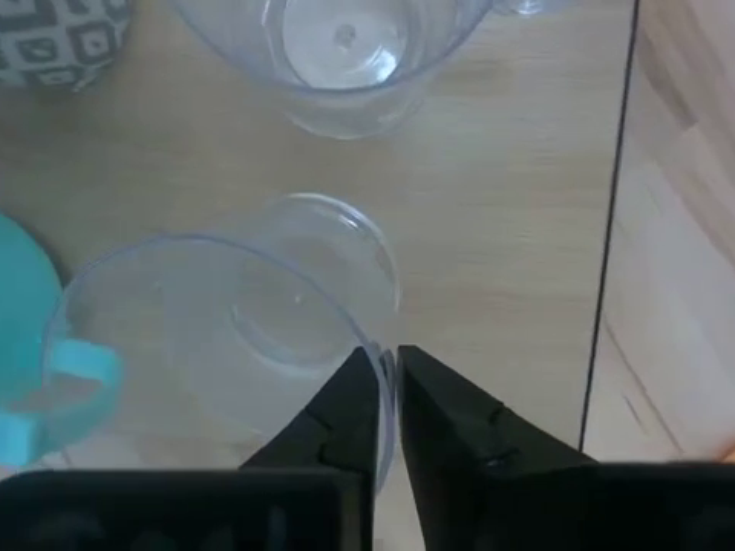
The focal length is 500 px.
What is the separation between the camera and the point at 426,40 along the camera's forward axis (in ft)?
0.579

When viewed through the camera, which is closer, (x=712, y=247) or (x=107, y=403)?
(x=107, y=403)

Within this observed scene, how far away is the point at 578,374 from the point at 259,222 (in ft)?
0.439

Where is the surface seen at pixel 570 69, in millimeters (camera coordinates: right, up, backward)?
(71, 72, -178)

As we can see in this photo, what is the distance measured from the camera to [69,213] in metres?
0.185

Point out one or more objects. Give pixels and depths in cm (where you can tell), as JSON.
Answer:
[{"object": "shelf", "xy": [519, 216], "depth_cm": 18.5}, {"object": "clear glass", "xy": [221, 325]}]

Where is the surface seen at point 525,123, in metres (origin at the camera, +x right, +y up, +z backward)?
(0.056, 0.054, -0.180)

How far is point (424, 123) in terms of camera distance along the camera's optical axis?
7.10 inches

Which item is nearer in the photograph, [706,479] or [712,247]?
[706,479]

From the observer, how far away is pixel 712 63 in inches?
8.63

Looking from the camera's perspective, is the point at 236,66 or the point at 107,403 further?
the point at 236,66

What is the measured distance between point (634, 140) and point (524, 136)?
74 mm

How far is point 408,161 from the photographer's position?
0.182 meters

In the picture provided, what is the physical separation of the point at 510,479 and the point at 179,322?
0.531 ft

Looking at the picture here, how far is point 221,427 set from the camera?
198 millimetres

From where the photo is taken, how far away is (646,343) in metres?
0.236

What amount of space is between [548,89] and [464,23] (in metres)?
0.038

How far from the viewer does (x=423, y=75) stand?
178 mm
